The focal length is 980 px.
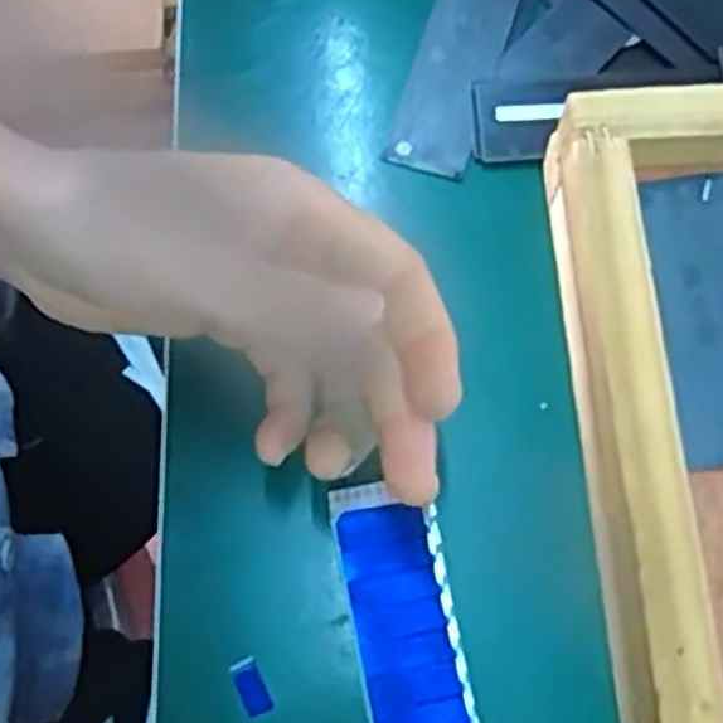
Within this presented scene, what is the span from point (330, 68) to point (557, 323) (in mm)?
139

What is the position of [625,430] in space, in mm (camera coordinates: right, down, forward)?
(72, 19, 270)

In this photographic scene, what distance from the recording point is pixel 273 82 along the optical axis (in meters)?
0.381

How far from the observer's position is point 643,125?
299mm

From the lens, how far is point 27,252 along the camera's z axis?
24.9cm

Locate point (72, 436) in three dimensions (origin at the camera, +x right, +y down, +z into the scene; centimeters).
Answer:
(-19.3, 4.9, 65.5)

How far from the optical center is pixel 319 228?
25.4cm

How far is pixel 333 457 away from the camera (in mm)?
260

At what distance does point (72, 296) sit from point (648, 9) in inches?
9.33

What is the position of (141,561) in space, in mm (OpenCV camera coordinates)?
(-144, 130, 645)

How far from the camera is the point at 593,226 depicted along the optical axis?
293mm

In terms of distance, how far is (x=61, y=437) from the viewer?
0.652 metres

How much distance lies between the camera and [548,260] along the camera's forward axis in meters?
0.333

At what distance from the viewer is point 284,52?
380 mm

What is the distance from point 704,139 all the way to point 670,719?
0.169m

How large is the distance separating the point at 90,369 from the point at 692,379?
47.0 cm
